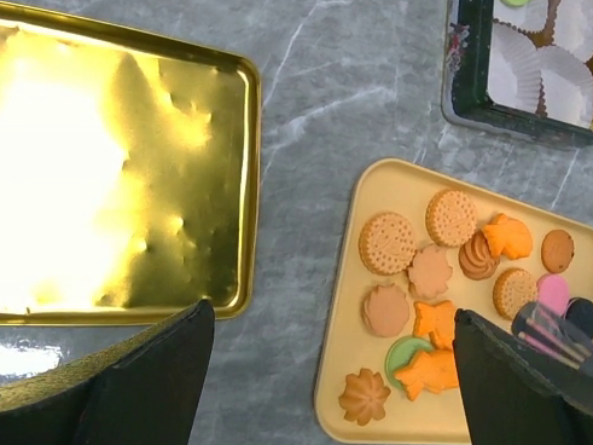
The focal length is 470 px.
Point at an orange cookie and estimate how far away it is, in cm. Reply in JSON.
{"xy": [385, 242], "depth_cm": 36.4}
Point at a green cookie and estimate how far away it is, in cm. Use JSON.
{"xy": [405, 347], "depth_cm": 38.0}
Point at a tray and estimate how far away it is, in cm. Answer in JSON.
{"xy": [112, 136], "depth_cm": 28.8}
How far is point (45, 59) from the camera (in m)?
0.271
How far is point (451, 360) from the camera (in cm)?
37.9
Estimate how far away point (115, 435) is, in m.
0.089
